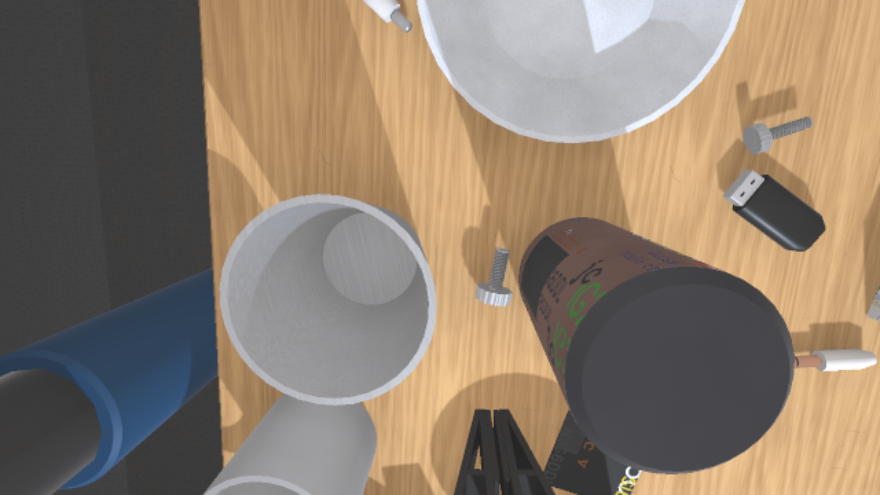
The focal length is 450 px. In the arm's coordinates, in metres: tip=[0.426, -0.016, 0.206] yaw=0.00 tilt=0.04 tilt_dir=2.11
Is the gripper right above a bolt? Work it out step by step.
Bolt: at (495, 285)
Where the gripper would land: (477, 294)
Error right in the picture ~ 0.010 m
Error up in the picture ~ 0.006 m
Picture right, in the arm's axes = (cos(yaw), sin(yaw)) = (cos(0.00), sin(0.00)) = (1.000, 0.000)
Picture up, in the arm's axes = (-sin(yaw), cos(yaw)) = (0.000, 1.000)
Move = error right * picture right + error up * picture up = 0.010 * (1.000, 0.000) + 0.006 * (0.000, 1.000) = (0.010, 0.006) m
Target = tip + move = (0.426, -0.016) + (0.010, 0.006) = (0.436, -0.010) m
Distance to move = sqrt(0.010**2 + 0.006**2) = 0.012 m
Lined up (within 0.02 m)? 0.012 < 0.02, so yes
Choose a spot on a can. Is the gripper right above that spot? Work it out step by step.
Can: at (655, 347)
Where the gripper would land: (477, 294)
Error right in the picture ~ 0.047 m
Error up in the picture ~ 0.018 m, after correcting for the viewing angle (in raw pixels, the point is below the landing spot)
Picture right, in the arm's axes = (cos(yaw), sin(yaw)) = (cos(0.00), sin(0.00)) = (1.000, 0.000)
Picture up, in the arm's axes = (-sin(yaw), cos(yaw)) = (0.000, 1.000)
Move = error right * picture right + error up * picture up = 0.047 * (1.000, 0.000) + 0.018 * (0.000, 1.000) = (0.047, 0.018) m
Target = tip + move = (0.426, -0.016) + (0.047, 0.018) = (0.473, 0.002) m
Distance to move = sqrt(0.047**2 + 0.018**2) = 0.050 m
Lined up (within 0.02 m)? 0.050 >= 0.02, so no
